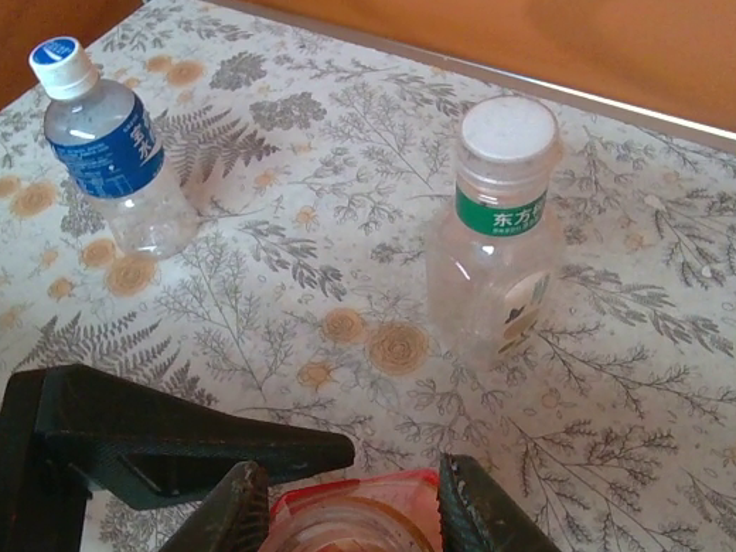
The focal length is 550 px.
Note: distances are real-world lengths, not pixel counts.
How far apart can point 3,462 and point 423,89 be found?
456 millimetres

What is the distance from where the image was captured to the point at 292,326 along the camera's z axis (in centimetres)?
37.2

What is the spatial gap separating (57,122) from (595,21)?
0.41 meters

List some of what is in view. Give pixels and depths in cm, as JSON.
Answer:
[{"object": "short bottle", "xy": [113, 170], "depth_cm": 34.2}, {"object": "slim bottle", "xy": [494, 271], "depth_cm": 26.4}, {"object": "white cap", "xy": [507, 128], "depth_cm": 22.5}, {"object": "blue cap", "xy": [53, 54], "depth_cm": 30.4}]

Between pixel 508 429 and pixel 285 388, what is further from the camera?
pixel 285 388

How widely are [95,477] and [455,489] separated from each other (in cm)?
9.5

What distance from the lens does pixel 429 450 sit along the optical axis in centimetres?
31.3

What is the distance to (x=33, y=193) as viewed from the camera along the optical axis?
1.584ft

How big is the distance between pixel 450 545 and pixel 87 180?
0.34m

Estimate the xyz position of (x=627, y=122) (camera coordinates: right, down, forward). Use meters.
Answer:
(0.212, -0.125, 0.465)

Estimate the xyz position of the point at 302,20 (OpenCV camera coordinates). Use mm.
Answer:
(-72, -276, 604)

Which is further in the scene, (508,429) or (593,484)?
(508,429)

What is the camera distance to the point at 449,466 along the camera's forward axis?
87mm

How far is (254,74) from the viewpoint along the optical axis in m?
0.55

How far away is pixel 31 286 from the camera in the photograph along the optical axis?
0.42 meters

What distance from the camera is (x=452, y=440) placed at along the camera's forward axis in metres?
0.32

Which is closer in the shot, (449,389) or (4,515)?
(4,515)

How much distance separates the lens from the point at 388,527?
8.7 centimetres
